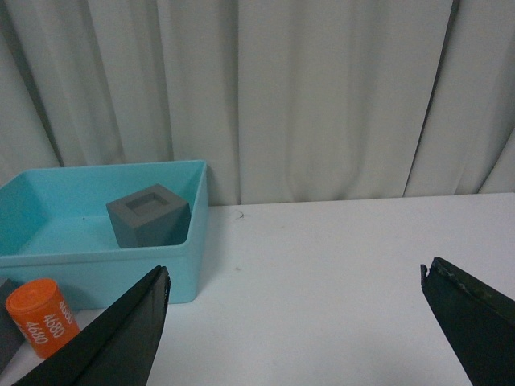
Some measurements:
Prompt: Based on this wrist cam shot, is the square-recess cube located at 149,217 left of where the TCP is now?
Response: yes

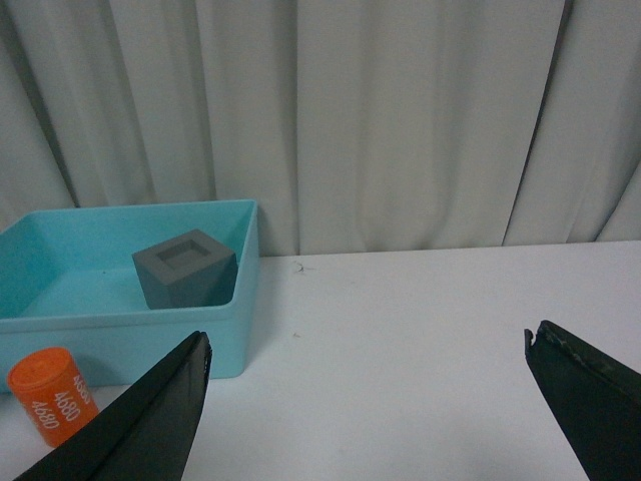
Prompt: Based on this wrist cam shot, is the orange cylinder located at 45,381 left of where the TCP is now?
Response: yes

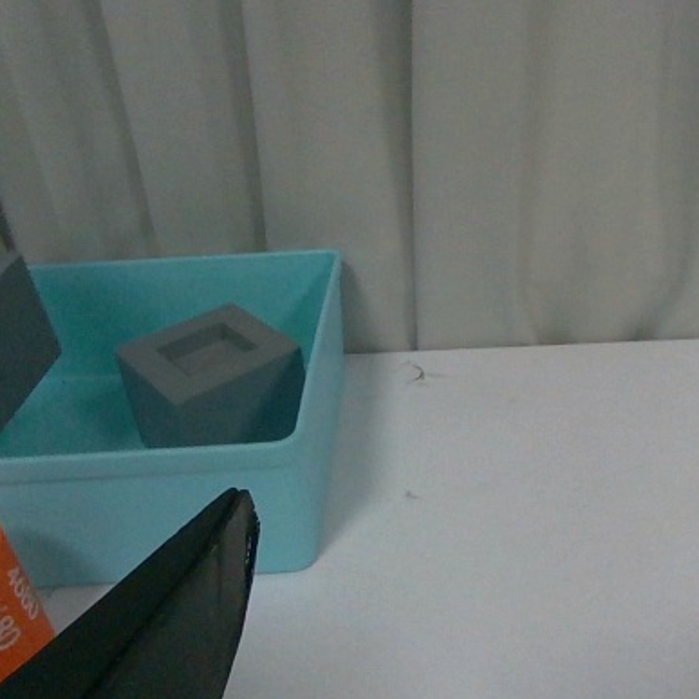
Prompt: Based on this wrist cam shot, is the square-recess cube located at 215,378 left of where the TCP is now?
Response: yes

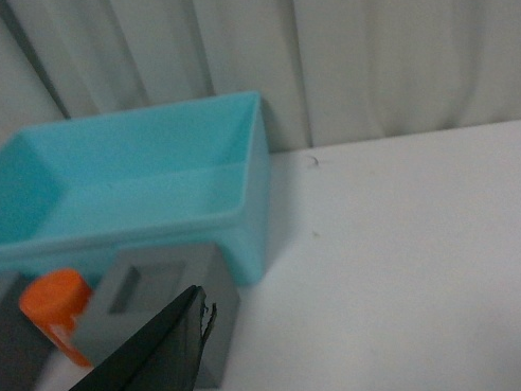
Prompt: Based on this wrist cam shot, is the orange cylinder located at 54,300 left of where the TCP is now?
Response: yes

